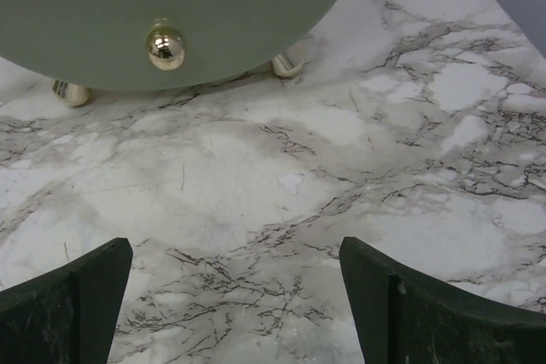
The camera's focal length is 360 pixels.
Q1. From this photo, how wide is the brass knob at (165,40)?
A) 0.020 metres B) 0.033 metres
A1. A) 0.020 metres

